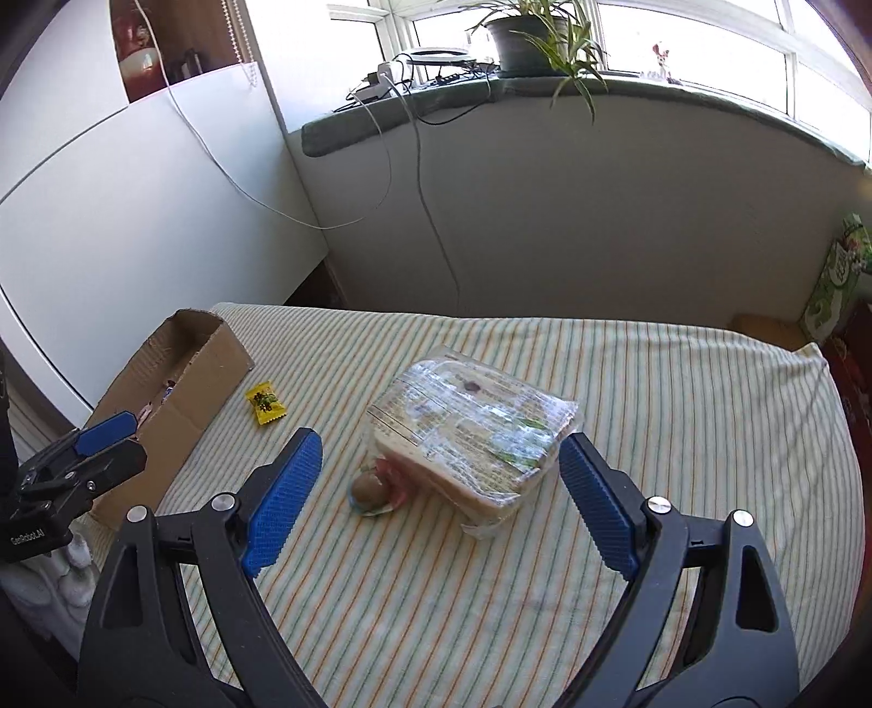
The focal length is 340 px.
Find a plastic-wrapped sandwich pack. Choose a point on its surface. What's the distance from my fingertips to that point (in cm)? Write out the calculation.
Where the fingertips would meet: at (440, 437), depth ≈ 12.9 cm
Plastic-wrapped sandwich pack: at (474, 431), depth ≈ 18.5 cm
Forward = object depth - fingertip depth = 18.5 - 12.9 = 5.6 cm
Right of the fingertips ≈ 2.0 cm
Down from the fingertips ≈ 1.2 cm
Straight-line distance = √(forward² + right² + down²) = √(5.6² + 2.0² + 1.2²) = 6.1 cm
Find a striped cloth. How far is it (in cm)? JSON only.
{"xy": [545, 599], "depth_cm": 13.6}
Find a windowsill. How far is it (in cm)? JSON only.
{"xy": [600, 93], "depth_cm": 35.7}
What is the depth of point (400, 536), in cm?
18.3
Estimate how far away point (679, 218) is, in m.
0.443
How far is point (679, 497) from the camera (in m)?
0.150
